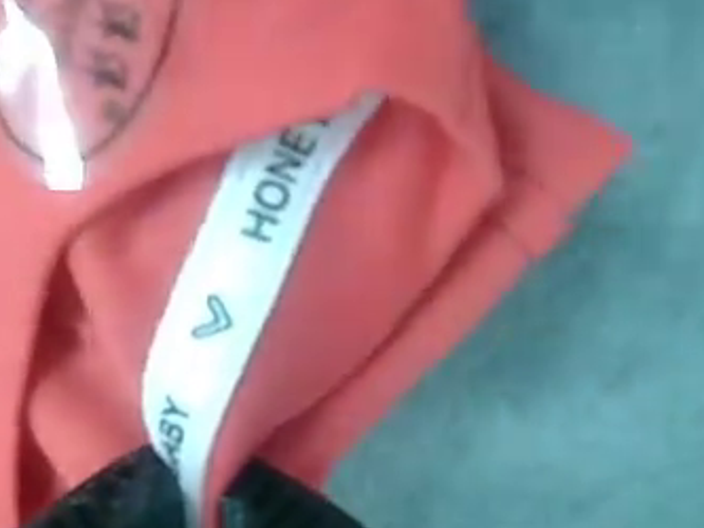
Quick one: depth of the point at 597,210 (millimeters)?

about 163 millimeters

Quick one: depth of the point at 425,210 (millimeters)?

about 127 millimeters

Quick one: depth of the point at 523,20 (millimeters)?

about 150 millimeters

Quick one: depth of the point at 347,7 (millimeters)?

about 112 millimeters

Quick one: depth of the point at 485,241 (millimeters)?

about 135 millimeters

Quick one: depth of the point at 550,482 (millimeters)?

about 192 millimeters

